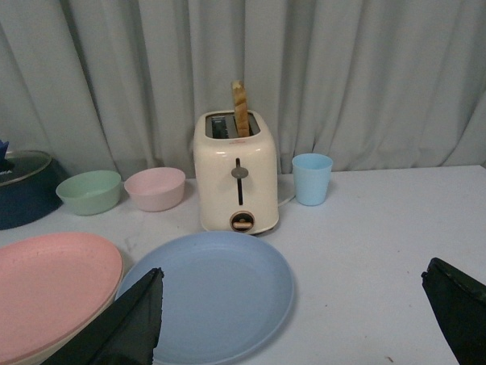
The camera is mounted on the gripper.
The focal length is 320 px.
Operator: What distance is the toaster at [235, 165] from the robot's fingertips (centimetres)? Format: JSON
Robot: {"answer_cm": 38.4}
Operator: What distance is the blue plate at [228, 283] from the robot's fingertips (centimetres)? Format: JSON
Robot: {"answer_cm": 36.8}
